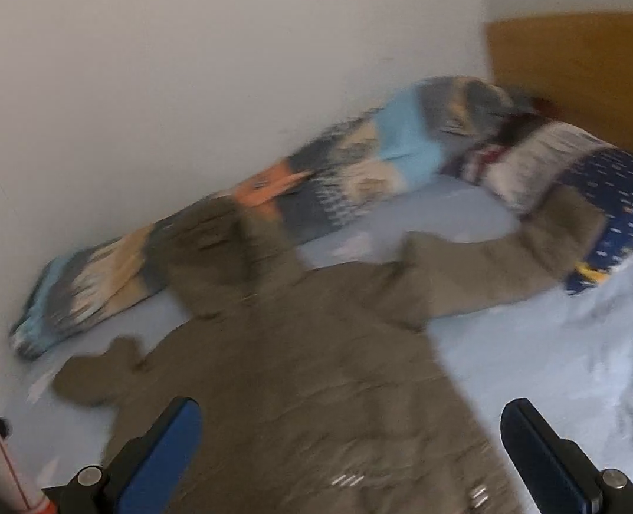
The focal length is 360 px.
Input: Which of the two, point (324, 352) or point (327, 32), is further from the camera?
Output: Point (327, 32).
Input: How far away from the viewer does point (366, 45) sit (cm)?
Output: 114.7 centimetres.
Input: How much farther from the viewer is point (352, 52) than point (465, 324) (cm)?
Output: 68.5 centimetres.
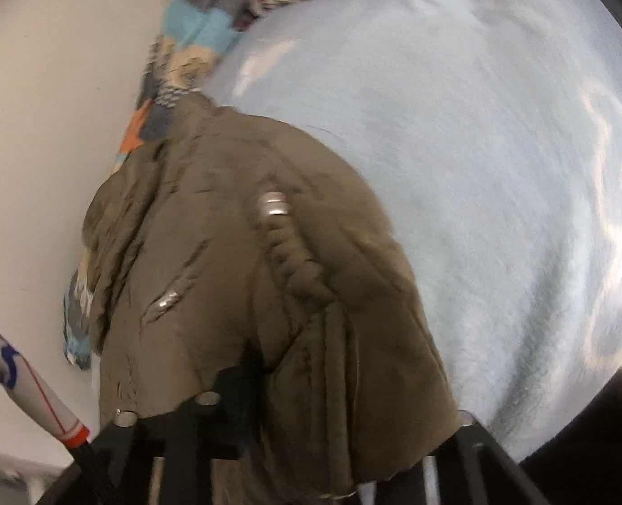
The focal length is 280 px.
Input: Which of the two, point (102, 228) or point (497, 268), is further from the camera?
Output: Point (102, 228).
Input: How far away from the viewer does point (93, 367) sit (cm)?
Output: 75.2 centimetres.
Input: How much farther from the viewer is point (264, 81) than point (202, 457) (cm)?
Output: 24.2 centimetres.
